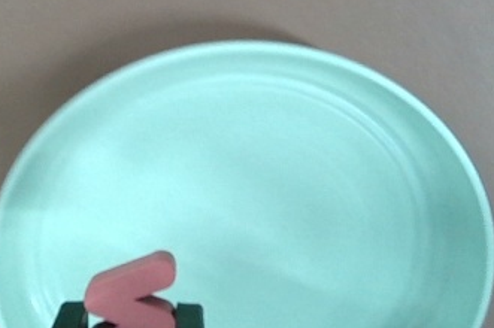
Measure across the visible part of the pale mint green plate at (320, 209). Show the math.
Actual size ≈ 18.7 cm
Opposite edges: (10, 173), (492, 263)
Apparent size = sqrt((492 - 10)^2 + (263 - 173)^2) = 490 px
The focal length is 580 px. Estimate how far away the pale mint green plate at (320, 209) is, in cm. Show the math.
Depth = focal length * actual size / apparent size = 580 * 18.7 / 490 = 22.1 cm
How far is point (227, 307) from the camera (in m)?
0.255
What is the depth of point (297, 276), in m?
0.250
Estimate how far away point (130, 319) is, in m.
0.149
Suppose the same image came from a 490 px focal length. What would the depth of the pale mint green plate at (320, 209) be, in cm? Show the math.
Depth = focal length * actual size / apparent size = 490 * 18.7 / 490 = 18.7 cm
